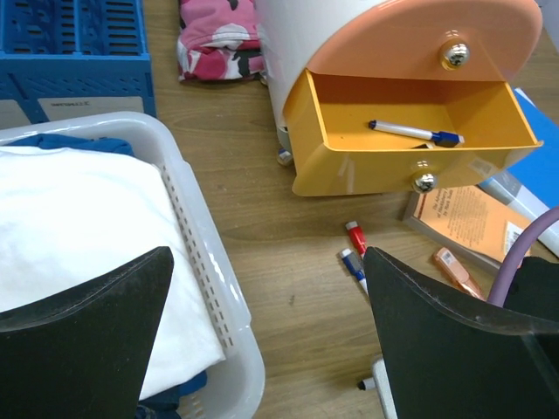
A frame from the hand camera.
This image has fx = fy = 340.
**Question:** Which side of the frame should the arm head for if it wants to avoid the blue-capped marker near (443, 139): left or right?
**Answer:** left

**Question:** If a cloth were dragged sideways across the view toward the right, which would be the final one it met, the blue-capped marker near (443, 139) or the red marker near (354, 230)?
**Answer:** the blue-capped marker

